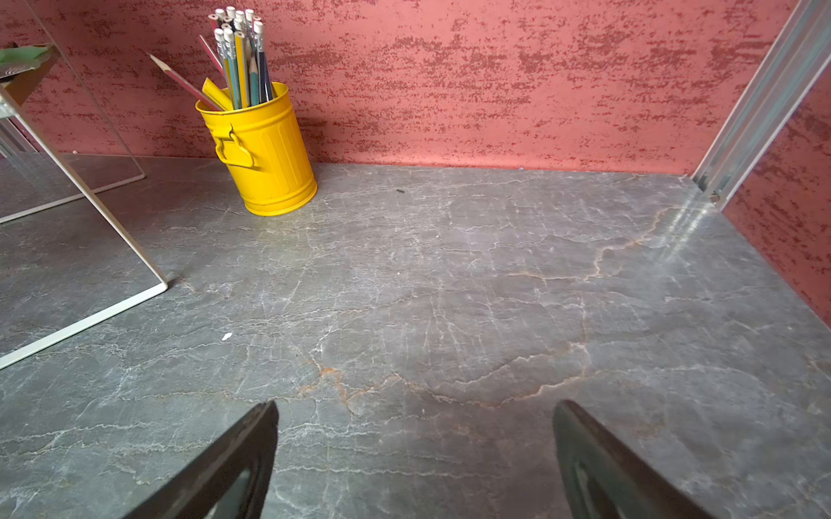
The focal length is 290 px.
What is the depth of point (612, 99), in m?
0.36
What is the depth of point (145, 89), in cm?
46.7
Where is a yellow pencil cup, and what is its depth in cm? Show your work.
Location: (261, 150)
Endpoints: (224, 162), (301, 139)
Size in pixels = sqrt((301 - 224)**2 + (162 - 139)**2) = 80 px
Actual size ~ 8.4 cm
Depth = focal length * actual size / size in pixels = 290 * 8.4 / 80 = 30.4 cm
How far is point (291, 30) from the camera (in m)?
0.37
